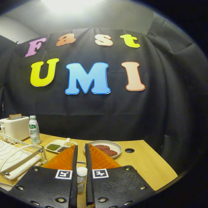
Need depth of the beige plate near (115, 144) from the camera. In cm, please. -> 49.5 cm
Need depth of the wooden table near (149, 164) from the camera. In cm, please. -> 28.8 cm
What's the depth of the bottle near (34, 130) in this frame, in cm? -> 39.4 cm
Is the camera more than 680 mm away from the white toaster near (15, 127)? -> no
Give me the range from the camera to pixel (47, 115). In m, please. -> 0.655 m
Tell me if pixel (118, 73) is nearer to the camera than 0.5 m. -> no
